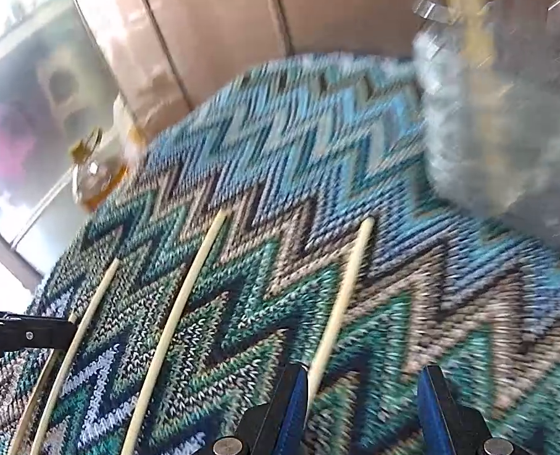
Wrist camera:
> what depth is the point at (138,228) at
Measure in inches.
approximately 11.3 inches
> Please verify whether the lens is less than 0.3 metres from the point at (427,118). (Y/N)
Y
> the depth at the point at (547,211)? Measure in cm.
approximately 14.7 centimetres
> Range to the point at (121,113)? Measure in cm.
approximately 88.8 centimetres
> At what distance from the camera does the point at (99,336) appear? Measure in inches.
approximately 9.1 inches
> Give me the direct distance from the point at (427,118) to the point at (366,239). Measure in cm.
approximately 7.5 centimetres
